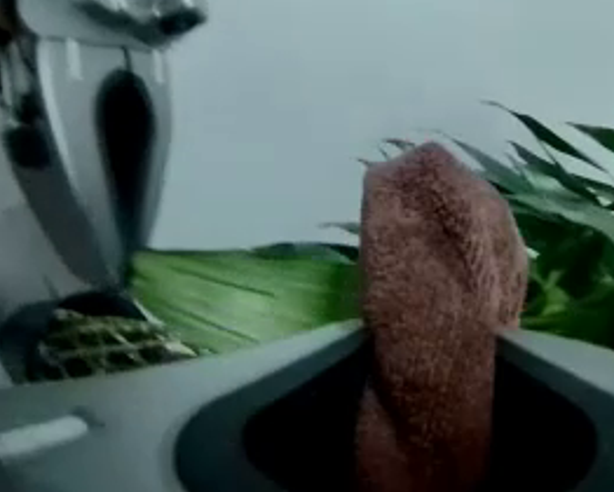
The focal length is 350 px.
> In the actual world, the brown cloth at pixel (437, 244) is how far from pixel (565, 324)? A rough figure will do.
26 cm.
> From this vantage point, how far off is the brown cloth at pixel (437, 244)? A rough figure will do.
9 cm.
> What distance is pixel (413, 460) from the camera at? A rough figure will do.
10 cm.
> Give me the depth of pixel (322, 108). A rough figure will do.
61 cm.
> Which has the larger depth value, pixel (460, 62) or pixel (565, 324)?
Pixel (460, 62).
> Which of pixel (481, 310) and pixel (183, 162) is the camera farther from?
Pixel (183, 162).
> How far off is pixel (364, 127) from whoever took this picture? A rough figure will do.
59 cm.
